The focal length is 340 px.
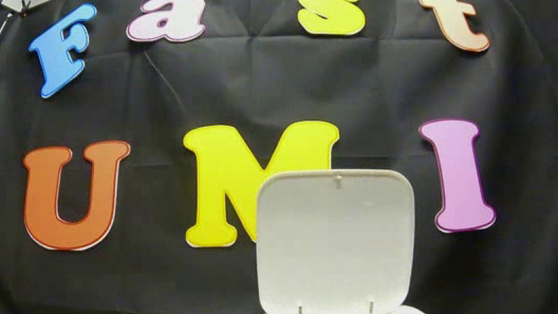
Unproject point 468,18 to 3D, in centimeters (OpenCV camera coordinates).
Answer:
(56.1, -50.4, 82.1)

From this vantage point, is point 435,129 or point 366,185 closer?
point 366,185

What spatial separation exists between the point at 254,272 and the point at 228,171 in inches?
9.27

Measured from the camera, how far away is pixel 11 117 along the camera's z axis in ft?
2.16

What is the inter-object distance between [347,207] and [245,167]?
374mm

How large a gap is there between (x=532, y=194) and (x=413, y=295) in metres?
0.44

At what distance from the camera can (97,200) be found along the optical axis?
0.64 m

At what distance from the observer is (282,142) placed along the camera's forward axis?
70.6 cm

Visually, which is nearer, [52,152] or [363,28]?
[52,152]

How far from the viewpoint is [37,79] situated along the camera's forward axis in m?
0.70

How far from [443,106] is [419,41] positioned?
21.6cm

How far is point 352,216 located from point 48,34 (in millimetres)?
948

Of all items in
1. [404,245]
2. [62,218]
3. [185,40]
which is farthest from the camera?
[185,40]

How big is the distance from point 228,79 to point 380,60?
0.37m

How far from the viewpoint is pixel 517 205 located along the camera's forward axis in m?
0.68

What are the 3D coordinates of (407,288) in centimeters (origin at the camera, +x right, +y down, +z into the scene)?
(14.6, 15.7, 32.9)

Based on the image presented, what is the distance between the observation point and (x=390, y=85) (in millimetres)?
758

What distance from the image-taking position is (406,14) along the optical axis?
82.6 centimetres

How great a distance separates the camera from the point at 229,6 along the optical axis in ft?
2.69

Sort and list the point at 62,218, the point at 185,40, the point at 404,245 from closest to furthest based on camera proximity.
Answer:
the point at 404,245
the point at 62,218
the point at 185,40

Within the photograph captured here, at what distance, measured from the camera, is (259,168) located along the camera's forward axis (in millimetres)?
691

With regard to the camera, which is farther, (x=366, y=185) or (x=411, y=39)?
(x=411, y=39)

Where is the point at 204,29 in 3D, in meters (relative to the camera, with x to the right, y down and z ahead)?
(-0.177, -0.374, 0.787)
